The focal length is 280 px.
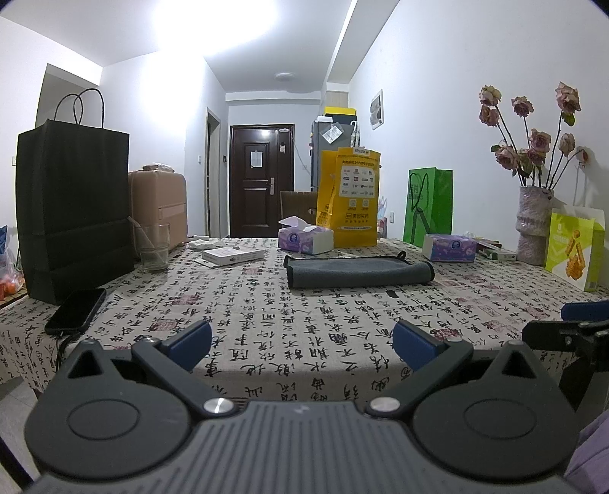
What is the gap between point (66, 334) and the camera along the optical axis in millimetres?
269

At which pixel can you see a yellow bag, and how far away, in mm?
(348,198), 809 mm

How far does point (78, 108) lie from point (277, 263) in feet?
12.30

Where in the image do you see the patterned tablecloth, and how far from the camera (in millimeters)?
[305,327], 356 millimeters

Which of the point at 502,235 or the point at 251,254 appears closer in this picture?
the point at 251,254

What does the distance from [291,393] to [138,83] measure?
3.64 m

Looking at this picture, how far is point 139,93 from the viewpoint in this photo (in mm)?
2511

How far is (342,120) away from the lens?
10.664 ft

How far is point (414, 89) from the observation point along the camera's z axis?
5.272 ft

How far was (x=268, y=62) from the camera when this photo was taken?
3.19 meters

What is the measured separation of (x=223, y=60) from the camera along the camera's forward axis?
3.00m

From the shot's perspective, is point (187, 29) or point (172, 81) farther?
point (172, 81)

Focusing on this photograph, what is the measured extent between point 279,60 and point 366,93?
4.459 ft

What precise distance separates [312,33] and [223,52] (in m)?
1.17

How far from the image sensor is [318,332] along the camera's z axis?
342 millimetres

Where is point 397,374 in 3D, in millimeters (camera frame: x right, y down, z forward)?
(99, 127, 267)

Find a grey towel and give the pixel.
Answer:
(358, 271)

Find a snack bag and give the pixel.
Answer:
[575, 251]

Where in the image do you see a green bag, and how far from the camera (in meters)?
(430,205), 0.826 meters

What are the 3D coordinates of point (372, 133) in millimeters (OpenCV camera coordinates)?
(714, -1225, 2674)

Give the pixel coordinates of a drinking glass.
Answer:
(154, 247)

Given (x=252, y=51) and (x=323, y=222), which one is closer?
(x=323, y=222)

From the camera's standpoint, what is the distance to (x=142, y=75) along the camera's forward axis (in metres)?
2.47
